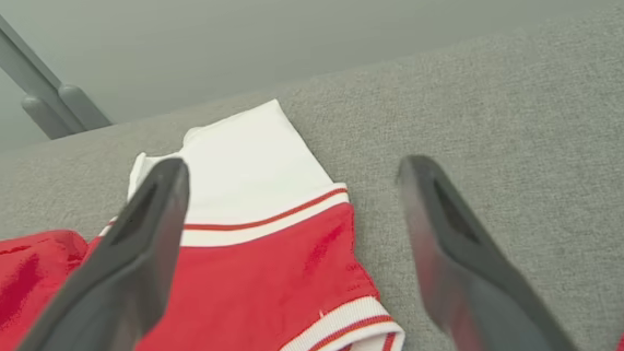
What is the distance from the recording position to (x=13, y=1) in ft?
2.175

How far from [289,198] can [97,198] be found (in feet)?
0.485

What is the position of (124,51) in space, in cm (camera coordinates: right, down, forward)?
(-25.7, -16.9, 71.2)

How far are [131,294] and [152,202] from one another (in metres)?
0.018

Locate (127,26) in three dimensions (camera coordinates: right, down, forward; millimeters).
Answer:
(-241, -194, 677)

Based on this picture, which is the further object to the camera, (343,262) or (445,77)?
(445,77)

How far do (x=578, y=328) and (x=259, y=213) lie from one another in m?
0.151

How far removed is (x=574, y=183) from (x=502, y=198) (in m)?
0.032

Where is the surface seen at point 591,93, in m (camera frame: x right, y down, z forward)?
(0.144, -0.042, 0.282)

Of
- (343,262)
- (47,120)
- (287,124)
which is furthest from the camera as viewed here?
(47,120)

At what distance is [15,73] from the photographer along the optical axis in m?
0.750

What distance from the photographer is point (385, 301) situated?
9.57 inches

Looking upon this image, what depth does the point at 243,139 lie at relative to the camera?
323 mm

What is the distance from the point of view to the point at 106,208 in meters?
0.343

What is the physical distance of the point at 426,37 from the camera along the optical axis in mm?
636

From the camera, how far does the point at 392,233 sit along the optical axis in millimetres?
264

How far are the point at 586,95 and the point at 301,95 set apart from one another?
16.7 centimetres

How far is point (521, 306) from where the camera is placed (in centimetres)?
7.7

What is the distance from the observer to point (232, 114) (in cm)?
37.3

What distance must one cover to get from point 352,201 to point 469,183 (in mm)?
58

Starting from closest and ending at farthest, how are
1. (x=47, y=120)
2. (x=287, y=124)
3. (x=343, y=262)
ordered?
(x=343, y=262)
(x=287, y=124)
(x=47, y=120)

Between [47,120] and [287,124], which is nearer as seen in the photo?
[287,124]

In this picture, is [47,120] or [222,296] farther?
[47,120]
